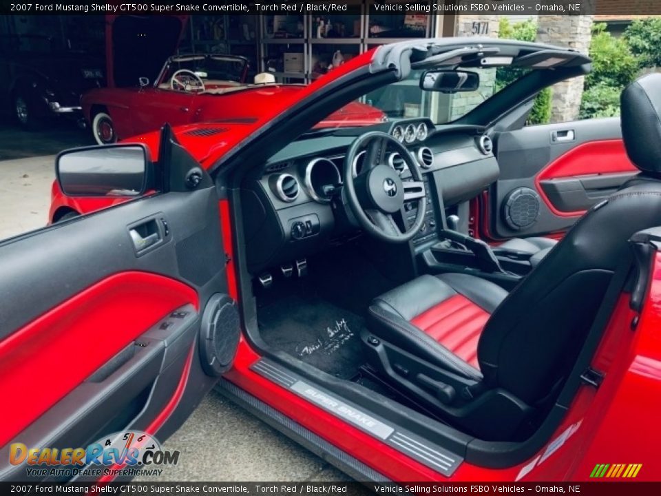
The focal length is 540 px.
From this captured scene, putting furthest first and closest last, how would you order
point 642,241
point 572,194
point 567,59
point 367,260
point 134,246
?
point 572,194 > point 367,260 > point 567,59 > point 134,246 > point 642,241

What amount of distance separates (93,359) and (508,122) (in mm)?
2780

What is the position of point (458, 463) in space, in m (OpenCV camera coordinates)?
(0.39, 0.65, 1.61)

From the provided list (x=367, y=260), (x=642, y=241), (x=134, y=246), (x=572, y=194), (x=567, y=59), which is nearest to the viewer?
(x=642, y=241)

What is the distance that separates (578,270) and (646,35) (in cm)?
1248

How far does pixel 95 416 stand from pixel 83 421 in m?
0.04

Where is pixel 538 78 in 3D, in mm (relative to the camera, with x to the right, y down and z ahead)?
(1137, -925, 2932)

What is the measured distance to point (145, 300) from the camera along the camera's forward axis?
1663 millimetres

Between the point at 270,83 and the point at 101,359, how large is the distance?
515cm

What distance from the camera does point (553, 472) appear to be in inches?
50.2

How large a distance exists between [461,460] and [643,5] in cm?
1707

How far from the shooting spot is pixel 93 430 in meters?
1.42

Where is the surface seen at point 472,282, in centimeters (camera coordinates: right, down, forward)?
(63, 15, 236)

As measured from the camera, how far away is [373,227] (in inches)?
85.6

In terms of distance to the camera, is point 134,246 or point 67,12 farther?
point 67,12

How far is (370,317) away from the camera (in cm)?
208

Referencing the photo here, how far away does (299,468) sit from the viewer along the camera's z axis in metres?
2.03

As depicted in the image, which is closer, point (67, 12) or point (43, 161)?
point (43, 161)

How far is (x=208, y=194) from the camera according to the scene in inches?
77.3

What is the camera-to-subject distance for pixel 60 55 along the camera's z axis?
28.6ft

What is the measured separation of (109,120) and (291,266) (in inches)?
217

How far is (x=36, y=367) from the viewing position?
1282 mm

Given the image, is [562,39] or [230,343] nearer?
[230,343]
